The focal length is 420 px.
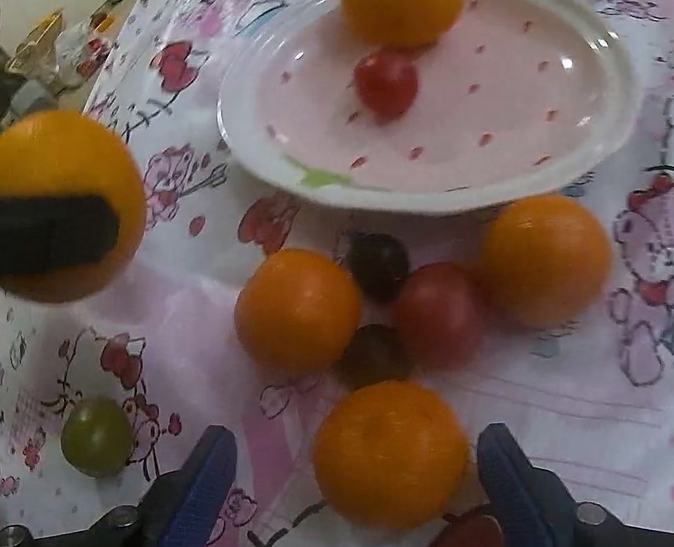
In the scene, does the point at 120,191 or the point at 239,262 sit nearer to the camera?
the point at 120,191

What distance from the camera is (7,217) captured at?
7.1cm

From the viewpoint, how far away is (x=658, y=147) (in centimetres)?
13.5

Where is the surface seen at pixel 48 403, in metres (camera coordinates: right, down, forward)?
(-0.139, 0.057, 0.160)

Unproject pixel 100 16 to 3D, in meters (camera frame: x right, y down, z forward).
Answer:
(-1.357, -1.519, 1.814)

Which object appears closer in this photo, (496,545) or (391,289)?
(496,545)

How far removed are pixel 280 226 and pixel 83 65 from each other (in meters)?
1.912

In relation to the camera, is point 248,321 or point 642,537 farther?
point 248,321

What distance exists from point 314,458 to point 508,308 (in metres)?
0.072

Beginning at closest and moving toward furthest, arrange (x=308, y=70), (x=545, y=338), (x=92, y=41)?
1. (x=545, y=338)
2. (x=308, y=70)
3. (x=92, y=41)

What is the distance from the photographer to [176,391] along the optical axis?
15.2cm

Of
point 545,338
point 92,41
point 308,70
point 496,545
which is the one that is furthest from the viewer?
point 92,41

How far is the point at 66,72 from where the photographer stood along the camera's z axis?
145.3 cm

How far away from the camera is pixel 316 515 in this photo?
120 millimetres

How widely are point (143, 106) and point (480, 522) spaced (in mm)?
259

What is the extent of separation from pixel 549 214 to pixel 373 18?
0.141m

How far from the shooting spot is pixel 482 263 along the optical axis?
123 millimetres

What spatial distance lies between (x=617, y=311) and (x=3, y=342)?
0.291m

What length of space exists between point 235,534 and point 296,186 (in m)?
0.125

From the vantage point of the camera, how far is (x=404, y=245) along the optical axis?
0.512ft

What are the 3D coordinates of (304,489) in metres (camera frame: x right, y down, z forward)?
(-0.012, 0.071, 0.127)

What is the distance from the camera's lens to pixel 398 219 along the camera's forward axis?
161 mm

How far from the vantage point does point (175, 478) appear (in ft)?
0.274
